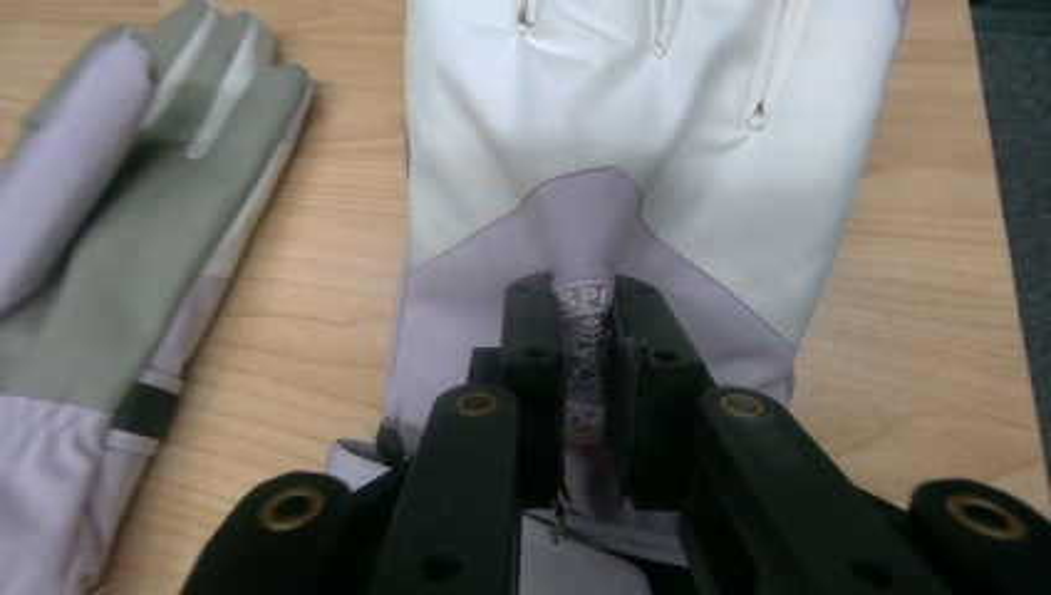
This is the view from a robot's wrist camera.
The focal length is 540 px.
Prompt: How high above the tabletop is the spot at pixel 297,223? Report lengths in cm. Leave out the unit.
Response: 0.0

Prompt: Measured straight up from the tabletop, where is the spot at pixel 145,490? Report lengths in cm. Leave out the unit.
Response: 0.0

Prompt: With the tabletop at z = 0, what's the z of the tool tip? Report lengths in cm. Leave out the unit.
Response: 7.7

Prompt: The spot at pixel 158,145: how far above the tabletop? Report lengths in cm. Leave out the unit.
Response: 2.3

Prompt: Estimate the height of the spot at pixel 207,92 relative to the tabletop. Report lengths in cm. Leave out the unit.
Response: 2.0

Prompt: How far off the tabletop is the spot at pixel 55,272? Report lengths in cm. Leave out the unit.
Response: 3.0

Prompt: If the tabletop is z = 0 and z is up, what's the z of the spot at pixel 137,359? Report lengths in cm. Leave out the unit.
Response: 2.6

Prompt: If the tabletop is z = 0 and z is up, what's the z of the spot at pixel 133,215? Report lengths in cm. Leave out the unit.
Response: 2.9

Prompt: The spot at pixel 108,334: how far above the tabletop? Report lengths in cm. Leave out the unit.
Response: 3.0

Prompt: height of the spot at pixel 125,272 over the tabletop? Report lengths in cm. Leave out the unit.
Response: 3.0

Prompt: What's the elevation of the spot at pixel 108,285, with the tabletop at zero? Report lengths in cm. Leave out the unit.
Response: 3.1

